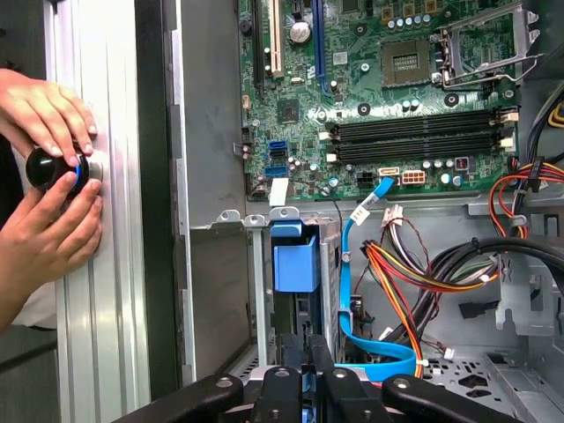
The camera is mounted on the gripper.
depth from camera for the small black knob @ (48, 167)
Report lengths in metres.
0.383 m
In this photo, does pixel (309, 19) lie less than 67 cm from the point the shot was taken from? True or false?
True
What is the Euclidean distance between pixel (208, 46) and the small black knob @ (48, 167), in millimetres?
233 mm
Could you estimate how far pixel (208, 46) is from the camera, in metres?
0.296 m
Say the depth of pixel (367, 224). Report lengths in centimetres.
33.2 cm
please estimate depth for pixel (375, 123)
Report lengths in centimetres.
31.7 cm
